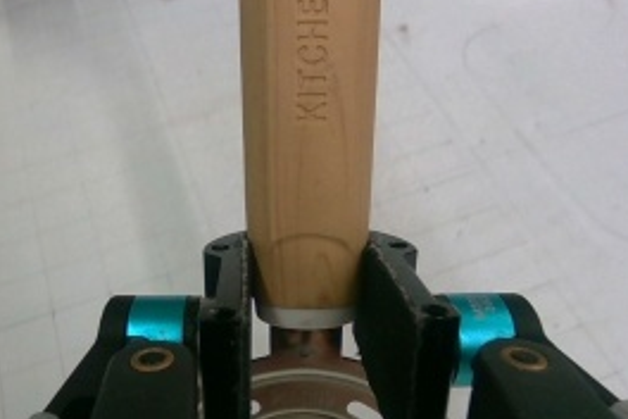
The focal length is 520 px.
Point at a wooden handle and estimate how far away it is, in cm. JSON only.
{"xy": [310, 10], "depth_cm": 8.7}
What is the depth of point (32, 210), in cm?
23.2
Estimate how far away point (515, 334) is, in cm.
7.6
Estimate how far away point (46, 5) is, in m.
0.30
